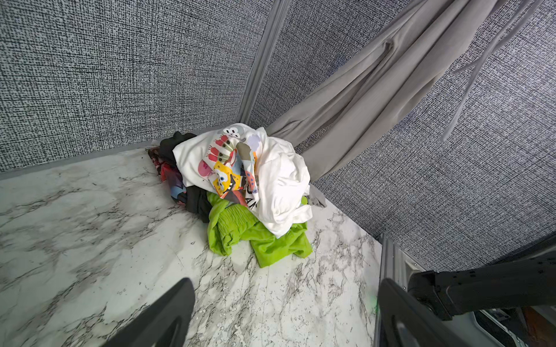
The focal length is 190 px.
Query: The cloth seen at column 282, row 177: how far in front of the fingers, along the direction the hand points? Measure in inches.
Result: 13 in
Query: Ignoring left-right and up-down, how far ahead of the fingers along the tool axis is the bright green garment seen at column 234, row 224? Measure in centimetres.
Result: 25 cm
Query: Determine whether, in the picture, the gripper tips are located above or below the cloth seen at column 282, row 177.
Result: below
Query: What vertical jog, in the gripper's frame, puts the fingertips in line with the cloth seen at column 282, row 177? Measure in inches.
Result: down 4 in
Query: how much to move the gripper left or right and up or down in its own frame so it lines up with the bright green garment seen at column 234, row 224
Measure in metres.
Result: left 0.10 m, then down 0.17 m
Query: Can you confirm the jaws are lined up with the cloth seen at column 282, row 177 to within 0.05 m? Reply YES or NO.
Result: NO
